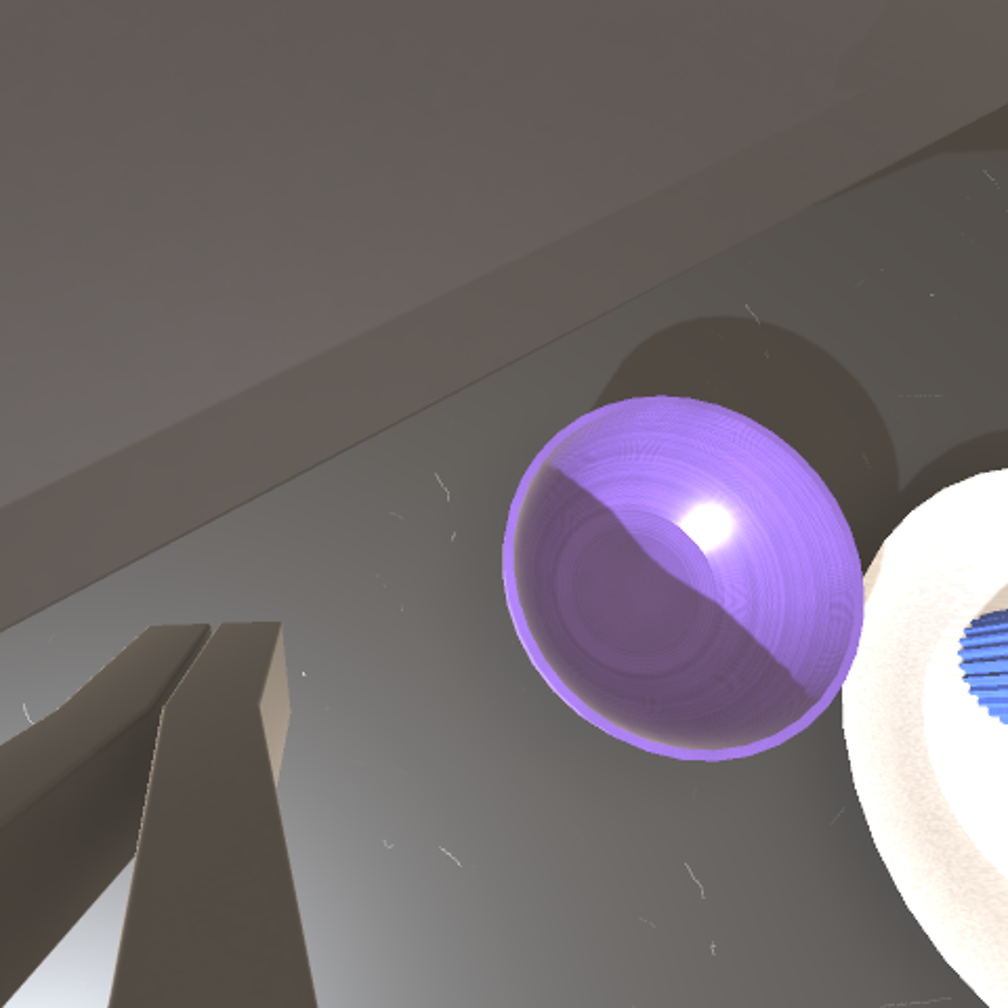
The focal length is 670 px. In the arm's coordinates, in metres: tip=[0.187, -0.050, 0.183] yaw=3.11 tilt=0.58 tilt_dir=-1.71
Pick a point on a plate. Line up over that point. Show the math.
Plate: pixel (973, 782)
Where the gripper would land: (320, 697)
Gap right in the image ≈ 0.240 m
Gap up in the image ≈ -0.037 m
Image right, in the arm's axes = (cos(yaw), sin(yaw)) = (cos(3.11), sin(3.11)) = (-1.000, 0.032)
Image up, in the arm's axes = (-sin(yaw), cos(yaw)) = (-0.032, -1.000)
Move = gap right × image right + gap up × image up = 0.240 × (-1.000, 0.032) + (-0.037) × (-0.032, -1.000) = (-0.239, 0.045) m
Goal = tip + move = (0.187, -0.050) + (-0.239, 0.045) = (-0.052, -0.005) m
Length of the move = √((-0.239)² + 0.045²) = 0.243 m
Lined up before the move (within 0.02 m)? 0.243 ≥ 0.02, so no
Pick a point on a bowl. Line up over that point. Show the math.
Bowl: pixel (683, 578)
Where the gripper would land: (320, 697)
Gap right in the image ≈ 0.140 m
Gap up in the image ≈ 0.040 m
Image right, in the arm's axes = (cos(yaw), sin(yaw)) = (cos(3.11), sin(3.11)) = (-1.000, 0.032)
Image up, in the arm's axes = (-sin(yaw), cos(yaw)) = (-0.032, -1.000)
Move = gap right × image right + gap up × image up = 0.140 × (-1.000, 0.032) + 0.040 × (-0.032, -1.000) = (-0.141, -0.036) m
Goal = tip + move = (0.187, -0.050) + (-0.141, -0.036) = (0.046, -0.086) m
Length of the move = √((-0.141)² + (-0.036)²) = 0.146 m
Lined up before the move (within 0.02 m)? 0.146 ≥ 0.02, so no
